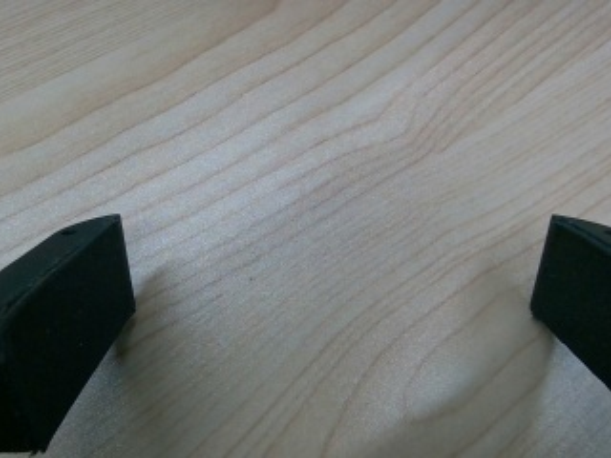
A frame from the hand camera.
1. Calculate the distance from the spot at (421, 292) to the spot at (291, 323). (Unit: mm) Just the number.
31
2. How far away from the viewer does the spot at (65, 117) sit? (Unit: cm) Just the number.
11.3
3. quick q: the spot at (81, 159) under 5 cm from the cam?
no
